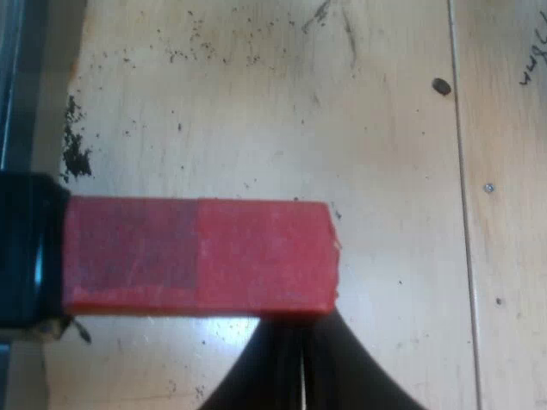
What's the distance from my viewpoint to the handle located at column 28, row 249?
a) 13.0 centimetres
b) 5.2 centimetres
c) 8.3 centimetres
c

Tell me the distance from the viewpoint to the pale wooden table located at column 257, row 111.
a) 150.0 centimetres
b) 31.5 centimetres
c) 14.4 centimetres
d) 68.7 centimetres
b

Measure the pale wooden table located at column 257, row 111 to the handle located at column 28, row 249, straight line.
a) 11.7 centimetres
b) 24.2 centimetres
b

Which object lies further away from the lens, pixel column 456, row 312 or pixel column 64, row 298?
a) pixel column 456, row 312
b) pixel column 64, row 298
a

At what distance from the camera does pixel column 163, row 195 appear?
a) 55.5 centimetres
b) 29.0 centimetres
b

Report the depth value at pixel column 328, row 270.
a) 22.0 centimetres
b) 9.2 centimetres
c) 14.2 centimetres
b

